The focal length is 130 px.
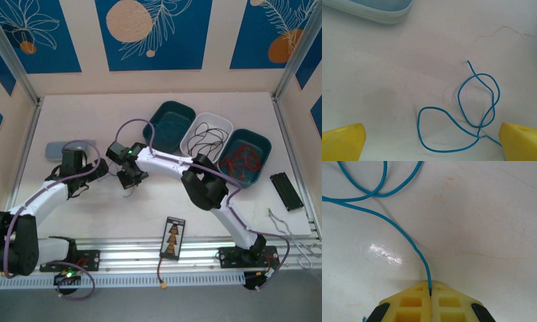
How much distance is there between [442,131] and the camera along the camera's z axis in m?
0.152

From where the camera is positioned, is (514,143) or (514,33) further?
(514,33)

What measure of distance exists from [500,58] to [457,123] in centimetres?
11.5

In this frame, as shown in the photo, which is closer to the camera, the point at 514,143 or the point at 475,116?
the point at 514,143

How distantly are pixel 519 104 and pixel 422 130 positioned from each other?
0.152 m

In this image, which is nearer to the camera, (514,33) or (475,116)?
(475,116)

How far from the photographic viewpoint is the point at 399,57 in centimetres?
14.5

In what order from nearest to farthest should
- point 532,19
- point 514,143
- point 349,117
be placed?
point 514,143 → point 349,117 → point 532,19

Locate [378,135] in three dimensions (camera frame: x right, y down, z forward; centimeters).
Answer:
(-4.9, 5.3, 13.0)

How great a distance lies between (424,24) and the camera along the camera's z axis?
0.160m

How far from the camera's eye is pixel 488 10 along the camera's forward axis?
7.81 inches

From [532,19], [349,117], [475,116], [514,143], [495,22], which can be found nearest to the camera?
[514,143]

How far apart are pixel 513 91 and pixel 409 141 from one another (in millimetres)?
162

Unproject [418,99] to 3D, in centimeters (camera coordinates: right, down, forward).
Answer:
(-1.3, 2.1, 14.7)

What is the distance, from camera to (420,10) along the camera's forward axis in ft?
0.527

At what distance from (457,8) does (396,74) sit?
0.122 meters

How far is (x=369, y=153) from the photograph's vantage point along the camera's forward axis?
12.5cm

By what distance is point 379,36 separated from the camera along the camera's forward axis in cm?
14.1

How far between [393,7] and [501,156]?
8.48 inches

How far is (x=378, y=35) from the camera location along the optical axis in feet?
0.463

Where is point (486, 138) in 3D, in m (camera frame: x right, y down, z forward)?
(0.073, 0.074, 0.170)

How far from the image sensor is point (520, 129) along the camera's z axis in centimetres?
7.7

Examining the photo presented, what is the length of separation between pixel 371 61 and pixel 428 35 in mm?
72
